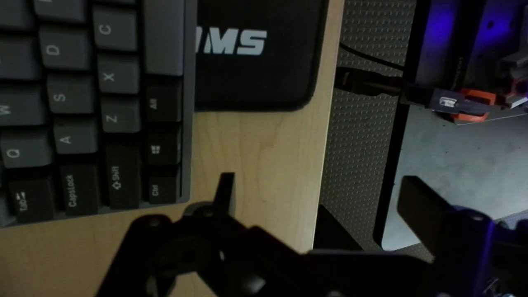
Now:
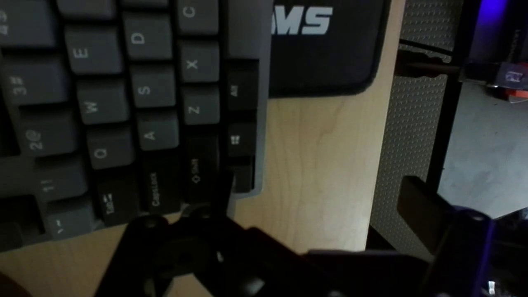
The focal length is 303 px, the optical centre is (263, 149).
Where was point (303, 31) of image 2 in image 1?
[238, 51]
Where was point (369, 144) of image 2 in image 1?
[310, 158]
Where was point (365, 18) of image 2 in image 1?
[300, 42]
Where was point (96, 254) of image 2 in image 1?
[34, 252]
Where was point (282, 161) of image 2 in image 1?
[222, 170]
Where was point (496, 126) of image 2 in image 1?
[446, 145]
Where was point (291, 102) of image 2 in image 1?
[229, 116]
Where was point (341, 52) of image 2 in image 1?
[277, 72]
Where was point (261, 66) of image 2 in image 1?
[185, 82]
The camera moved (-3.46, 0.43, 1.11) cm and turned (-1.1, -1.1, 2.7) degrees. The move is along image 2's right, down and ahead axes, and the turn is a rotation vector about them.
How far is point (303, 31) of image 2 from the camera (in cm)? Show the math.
Same point in image 1: (238, 51)
Lens distortion: small
With the camera's turn undone = (238, 51) rotated by (1.1, 1.1, -2.7) degrees = (239, 46)
Shift in x = 239 − 303 = -64 px
Pixels from centre = 239 − 263 = -24 px
Depth = (focal length × move right − pixels from centre × move ahead) / shift = (303 × (-3.46) − (-24) × 1.11) / (-64) = (-1048.38 − (-26.64)) / (-64) = -1021.74 / (-64) = 16.0 cm
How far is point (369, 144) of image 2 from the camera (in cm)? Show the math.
Same point in image 1: (310, 158)
Lens distortion: small
With the camera's turn undone = (310, 158) rotated by (1.1, 1.1, -2.7) degrees = (316, 150)
Shift in x = 316 − 369 = -53 px
Pixels from centre = 316 − 263 = 53 px
Depth = (focal length × move right − pixels from centre × move ahead) / shift = (303 × (-3.46) − 53 × 1.11) / (-53) = (-1048.38 − 58.83) / (-53) = -1107.21 / (-53) = 20.9 cm
